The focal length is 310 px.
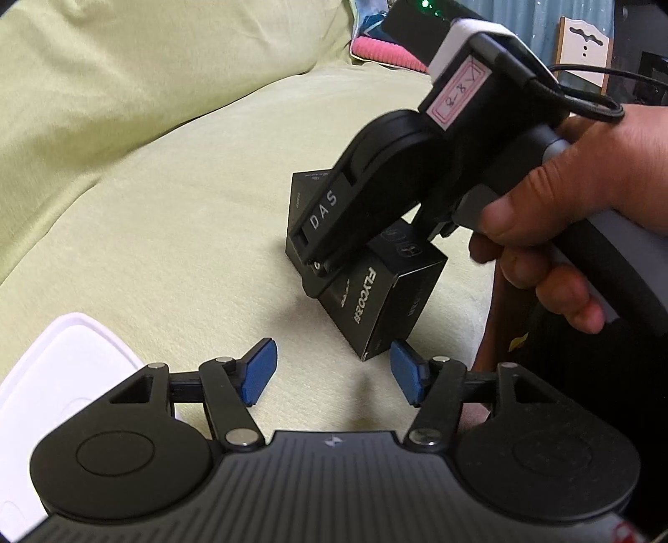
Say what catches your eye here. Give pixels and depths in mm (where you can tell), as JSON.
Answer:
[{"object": "black box", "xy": [375, 300]}, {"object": "white tray", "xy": [54, 376]}, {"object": "yellow-green cushion", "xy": [175, 200], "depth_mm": 377}]

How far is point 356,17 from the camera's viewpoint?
899 mm

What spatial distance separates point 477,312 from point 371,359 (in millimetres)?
119

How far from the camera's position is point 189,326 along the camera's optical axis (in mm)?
240

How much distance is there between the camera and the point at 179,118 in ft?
1.81

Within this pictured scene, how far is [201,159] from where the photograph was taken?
45.7 cm

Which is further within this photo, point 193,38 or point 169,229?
point 193,38

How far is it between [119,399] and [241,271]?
221mm

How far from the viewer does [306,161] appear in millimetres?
431

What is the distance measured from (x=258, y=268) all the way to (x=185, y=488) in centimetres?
25.7

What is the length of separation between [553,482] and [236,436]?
0.07 metres

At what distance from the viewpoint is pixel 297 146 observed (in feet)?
1.52

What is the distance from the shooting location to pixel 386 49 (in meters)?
0.94

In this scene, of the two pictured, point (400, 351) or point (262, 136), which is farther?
point (262, 136)

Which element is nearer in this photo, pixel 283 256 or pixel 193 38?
pixel 283 256

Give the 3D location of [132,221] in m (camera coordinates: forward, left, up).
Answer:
(0.347, 0.263, 0.068)

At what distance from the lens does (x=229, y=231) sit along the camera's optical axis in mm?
333

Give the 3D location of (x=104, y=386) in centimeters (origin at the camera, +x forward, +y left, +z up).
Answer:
(19.0, 18.4, -9.0)
